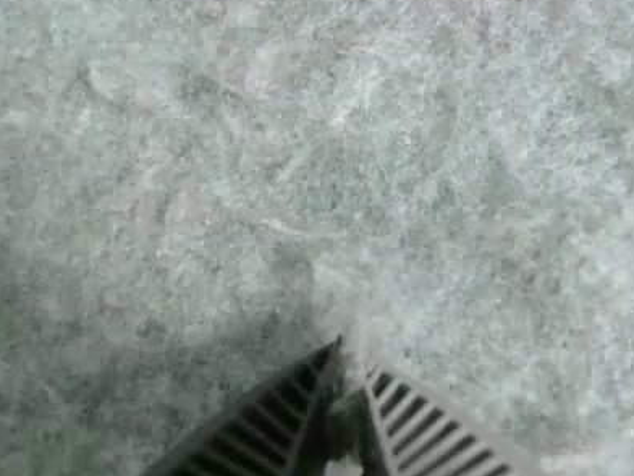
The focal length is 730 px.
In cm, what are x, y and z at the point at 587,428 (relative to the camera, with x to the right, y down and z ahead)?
(4.7, 3.3, 12.3)

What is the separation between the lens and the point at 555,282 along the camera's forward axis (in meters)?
0.127

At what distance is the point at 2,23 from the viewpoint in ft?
0.521

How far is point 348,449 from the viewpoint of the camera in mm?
119

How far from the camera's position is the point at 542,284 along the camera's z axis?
5.02 inches

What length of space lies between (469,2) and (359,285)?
0.188 feet

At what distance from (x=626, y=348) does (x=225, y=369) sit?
7.3 cm

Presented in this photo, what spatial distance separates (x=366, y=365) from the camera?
5.20 inches

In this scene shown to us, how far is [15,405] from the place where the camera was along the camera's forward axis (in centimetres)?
14.8

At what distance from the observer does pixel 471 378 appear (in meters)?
0.128

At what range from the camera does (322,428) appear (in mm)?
115

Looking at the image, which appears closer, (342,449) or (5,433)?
(342,449)

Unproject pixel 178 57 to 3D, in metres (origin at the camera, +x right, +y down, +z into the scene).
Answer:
(-0.027, -0.036, 0.149)

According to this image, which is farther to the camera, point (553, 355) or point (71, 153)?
point (71, 153)

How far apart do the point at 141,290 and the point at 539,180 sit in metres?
0.078

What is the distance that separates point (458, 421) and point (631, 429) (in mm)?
39

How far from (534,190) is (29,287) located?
100mm

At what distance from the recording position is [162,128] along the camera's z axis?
148mm

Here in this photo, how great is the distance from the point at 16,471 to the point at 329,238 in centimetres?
7.5

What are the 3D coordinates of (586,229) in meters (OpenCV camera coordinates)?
(0.048, -0.002, 0.127)
